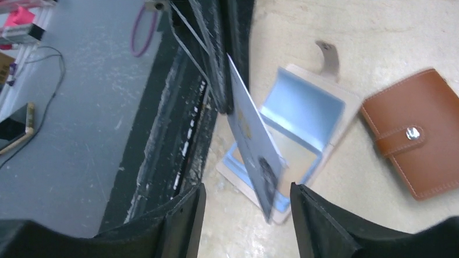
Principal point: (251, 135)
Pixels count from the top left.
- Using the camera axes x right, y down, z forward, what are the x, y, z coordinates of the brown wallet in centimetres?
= [15.7, 0.6, 21.4]
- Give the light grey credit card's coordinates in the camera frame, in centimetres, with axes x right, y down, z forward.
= [0.4, 0.8, 12.3]
